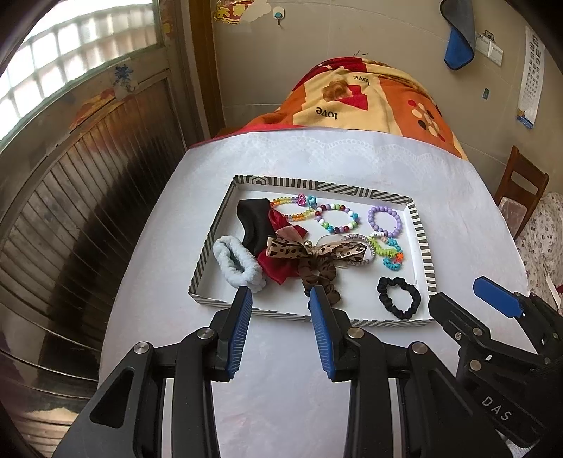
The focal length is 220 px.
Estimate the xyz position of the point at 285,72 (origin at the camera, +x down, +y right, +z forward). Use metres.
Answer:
(-0.547, 0.012, 0.573)

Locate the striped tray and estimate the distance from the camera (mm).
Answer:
(318, 185), 364 mm

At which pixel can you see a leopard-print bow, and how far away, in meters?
[309, 250], 0.290 meters

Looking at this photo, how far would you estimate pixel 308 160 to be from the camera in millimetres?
408

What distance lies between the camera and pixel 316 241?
331 millimetres

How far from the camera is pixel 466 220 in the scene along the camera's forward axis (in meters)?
0.363

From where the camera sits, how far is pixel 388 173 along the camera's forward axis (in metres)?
0.392

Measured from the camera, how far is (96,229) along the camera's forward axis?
313mm

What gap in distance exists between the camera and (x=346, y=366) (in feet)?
0.215

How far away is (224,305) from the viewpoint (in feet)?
0.814

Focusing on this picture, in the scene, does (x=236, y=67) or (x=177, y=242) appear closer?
(x=177, y=242)

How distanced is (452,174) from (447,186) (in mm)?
50

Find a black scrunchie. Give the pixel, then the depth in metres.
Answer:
(399, 297), 0.273 metres

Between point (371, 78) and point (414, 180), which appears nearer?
point (414, 180)

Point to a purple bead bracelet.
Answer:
(384,221)

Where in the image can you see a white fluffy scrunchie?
(236, 262)

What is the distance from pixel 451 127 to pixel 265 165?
2.540 ft

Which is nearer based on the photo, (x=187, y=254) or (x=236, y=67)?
(x=187, y=254)

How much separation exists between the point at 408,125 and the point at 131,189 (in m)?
0.695

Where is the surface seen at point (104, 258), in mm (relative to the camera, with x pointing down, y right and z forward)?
(46, -370, 338)

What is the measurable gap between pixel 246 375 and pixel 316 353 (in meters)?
0.089

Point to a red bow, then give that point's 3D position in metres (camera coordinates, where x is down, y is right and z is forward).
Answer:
[282,269], at (0.043, 0.000, 0.275)

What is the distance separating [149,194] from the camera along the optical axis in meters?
0.478
